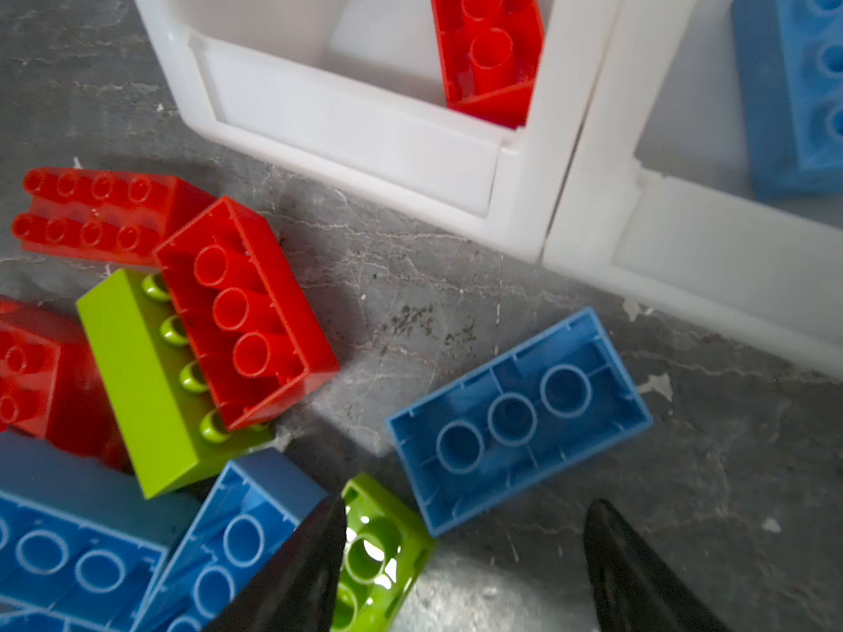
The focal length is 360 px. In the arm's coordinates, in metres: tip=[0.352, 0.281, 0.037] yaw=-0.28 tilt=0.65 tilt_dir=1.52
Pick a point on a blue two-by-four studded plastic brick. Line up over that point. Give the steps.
Blue two-by-four studded plastic brick: at (551, 403)
Where the gripper would land: (463, 513)
Offset right in the image ~ 0.024 m
Offset up in the image ~ 0.027 m
Image right, in the arm's axes = (cos(yaw), sin(yaw)) = (cos(-0.28), sin(-0.28)) = (0.961, -0.276)
Image up, in the arm's axes = (-sin(yaw), cos(yaw)) = (0.276, 0.961)
Move = offset right * image right + offset up * image up = 0.024 * (0.961, -0.276) + 0.027 * (0.276, 0.961) = (0.031, 0.019) m
Target = tip + move = (0.352, 0.281) + (0.031, 0.019) = (0.383, 0.300) m
Distance to move = sqrt(0.031**2 + 0.019**2) = 0.036 m
Already lined up (within 0.02 m)? 0.036 >= 0.02, so no
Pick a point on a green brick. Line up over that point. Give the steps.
Green brick: at (180, 444)
Where the gripper would land: (463, 513)
Offset right in the image ~ -0.079 m
Offset up in the image ~ 0.016 m
Image right, in the arm's axes = (cos(yaw), sin(yaw)) = (cos(-0.28), sin(-0.28)) = (0.961, -0.276)
Image up, in the arm's axes = (-sin(yaw), cos(yaw)) = (0.276, 0.961)
Move = offset right * image right + offset up * image up = -0.079 * (0.961, -0.276) + 0.016 * (0.276, 0.961) = (-0.072, 0.037) m
Target = tip + move = (0.352, 0.281) + (-0.072, 0.037) = (0.280, 0.318) m
Distance to move = sqrt((-0.072)**2 + 0.037**2) = 0.081 m
Already lined up (within 0.02 m)? 0.081 >= 0.02, so no
